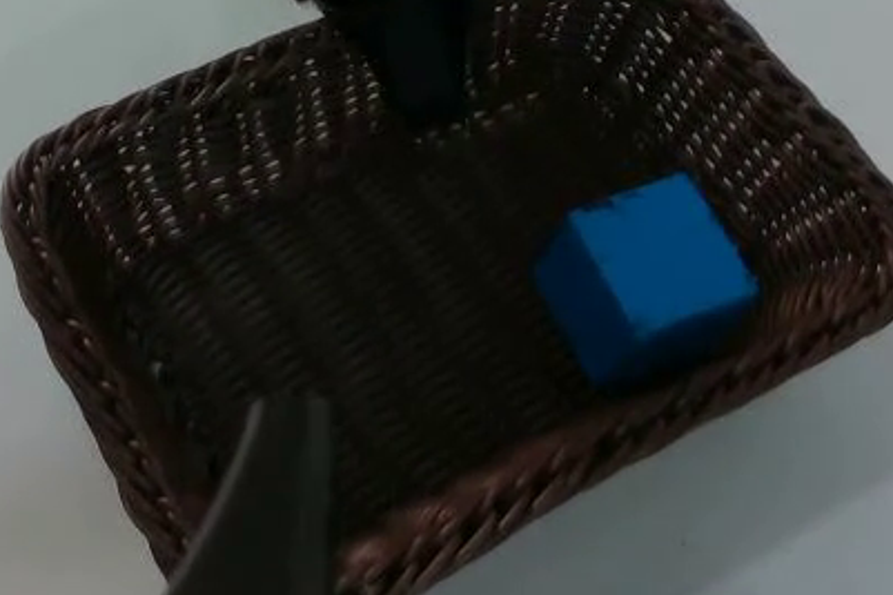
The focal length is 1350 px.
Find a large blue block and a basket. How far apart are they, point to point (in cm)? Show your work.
Large blue block: pixel (644, 281), depth ≈ 46.6 cm
Basket: pixel (232, 237), depth ≈ 52.6 cm
Difference across the image ≈ 14.3 cm
Depth difference = 52.6 − 46.6 = 6.0 cm
Total distance = √(difference across the image² + depth difference²) = √(14.3² + 6.0²) = 15.5 cm
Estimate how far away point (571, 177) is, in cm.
55.6
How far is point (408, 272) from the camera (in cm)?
52.3
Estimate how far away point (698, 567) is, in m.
0.481
